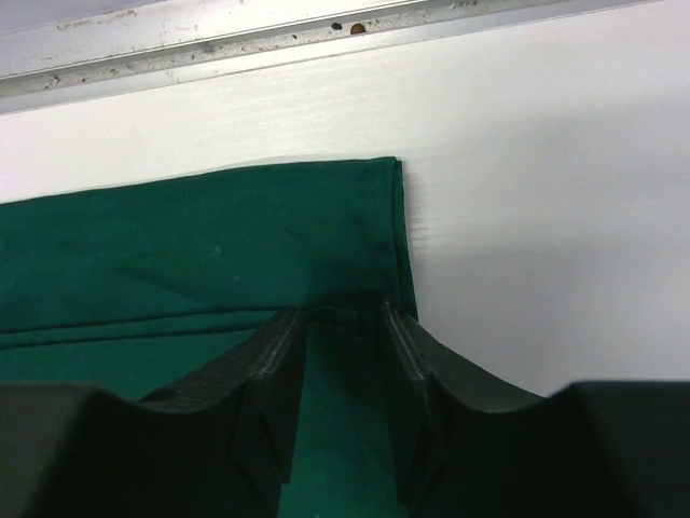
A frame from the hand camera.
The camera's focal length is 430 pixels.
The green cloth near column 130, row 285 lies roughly 87 millimetres from the fingertips.
